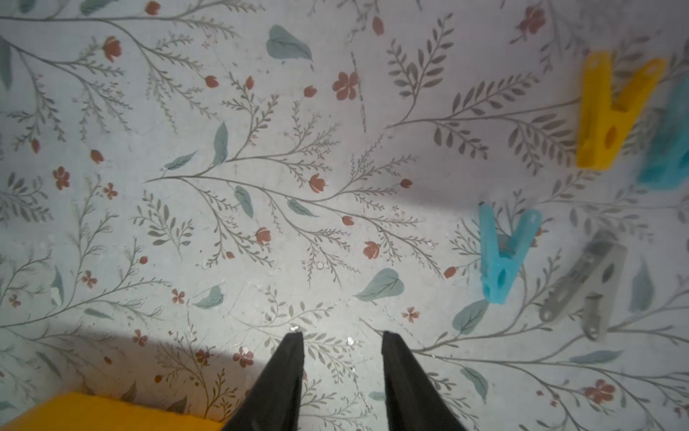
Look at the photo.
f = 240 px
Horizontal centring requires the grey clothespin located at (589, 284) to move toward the left.
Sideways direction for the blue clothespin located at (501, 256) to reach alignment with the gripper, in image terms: left.
